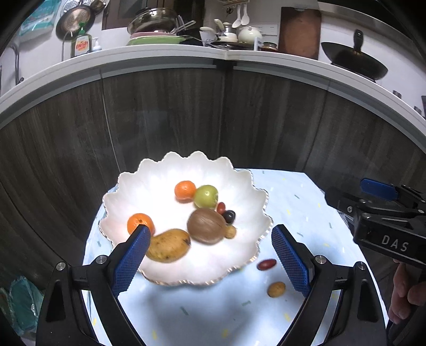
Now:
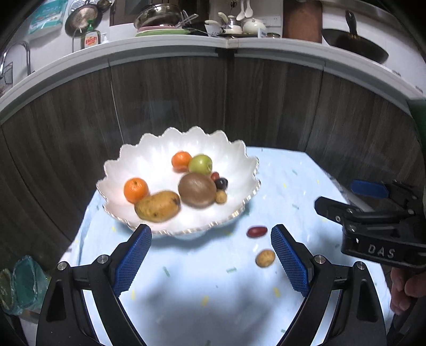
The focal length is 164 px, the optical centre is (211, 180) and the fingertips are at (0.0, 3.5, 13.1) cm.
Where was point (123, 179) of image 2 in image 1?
[124, 213]
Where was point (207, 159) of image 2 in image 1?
[213, 190]
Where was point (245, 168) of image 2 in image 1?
[253, 200]
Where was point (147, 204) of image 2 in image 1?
[156, 246]
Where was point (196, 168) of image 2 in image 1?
[203, 201]
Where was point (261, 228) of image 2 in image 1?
[271, 261]
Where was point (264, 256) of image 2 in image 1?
[276, 288]
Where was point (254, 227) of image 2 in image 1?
[265, 260]
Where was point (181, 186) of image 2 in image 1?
[190, 225]
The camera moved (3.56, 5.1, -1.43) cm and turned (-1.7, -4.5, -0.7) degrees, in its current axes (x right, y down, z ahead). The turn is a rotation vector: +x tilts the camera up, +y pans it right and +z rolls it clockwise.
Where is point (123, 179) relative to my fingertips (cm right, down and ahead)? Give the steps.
Match in image 1: (124, 213)
Lens distortion: too large to triangulate
Depth by eye ≈ 29.0 cm
Right of the camera ≈ -17.3 cm
Down from the camera ≈ -0.3 cm
Offset = (right, down, depth) - fingertips = (-17.3, -0.3, 29.0) - (0.0, 3.5, 13.1) = (-17.3, -3.8, 15.9) cm
Between the fingers? no
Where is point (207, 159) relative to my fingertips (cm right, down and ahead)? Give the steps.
Match in image 1: (213, 190)
Lens distortion: small
With the camera's turn undone = (213, 190) rotated by (1.7, 4.5, 0.7) degrees = (226, 185)
Disparity in y = 185 - 159 = 26 px
Pixels from centre = 185 - 180 = 5 px
Depth = (focal length * move down - pixels from centre * move ahead) / disparity = (164 * 5.1 - 5 * (-1.43)) / 26 = (836.4 - (-7.15)) / 26 = 843.55 / 26 = 32.4 cm
Right of the camera = (x - centre x) * depth / focal length = (207 - 211) * 32.4 / 164 = -0.8 cm
Down from the camera = (y - centre y) * depth / focal length = (159 - 180) * 32.4 / 164 = -4.1 cm
Offset = (right, down, depth) - fingertips = (-0.8, -4.1, 32.4) - (0.0, 3.5, 13.1) = (-0.8, -7.6, 19.3) cm
Between the fingers? no
